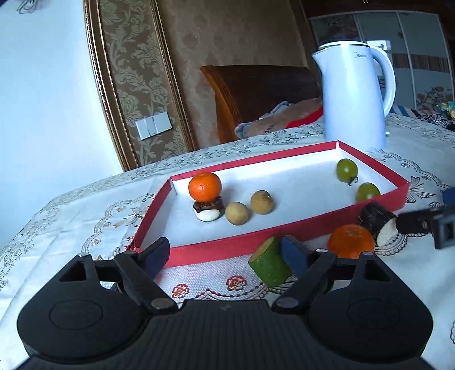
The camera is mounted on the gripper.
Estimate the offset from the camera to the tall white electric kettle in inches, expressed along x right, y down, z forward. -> (10.3, -6.2, 13.7)
